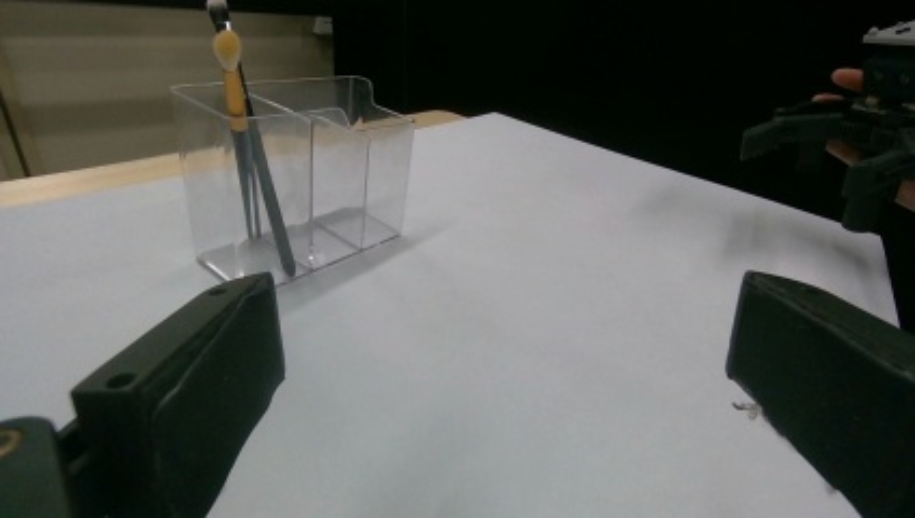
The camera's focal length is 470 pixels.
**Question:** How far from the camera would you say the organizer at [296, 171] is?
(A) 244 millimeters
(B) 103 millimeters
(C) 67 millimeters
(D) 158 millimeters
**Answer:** A

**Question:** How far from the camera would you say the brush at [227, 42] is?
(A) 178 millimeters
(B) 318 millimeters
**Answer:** A

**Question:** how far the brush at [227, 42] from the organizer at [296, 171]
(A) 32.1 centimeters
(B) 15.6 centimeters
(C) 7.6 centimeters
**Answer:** C

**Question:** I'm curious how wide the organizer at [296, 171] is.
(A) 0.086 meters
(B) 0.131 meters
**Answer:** B

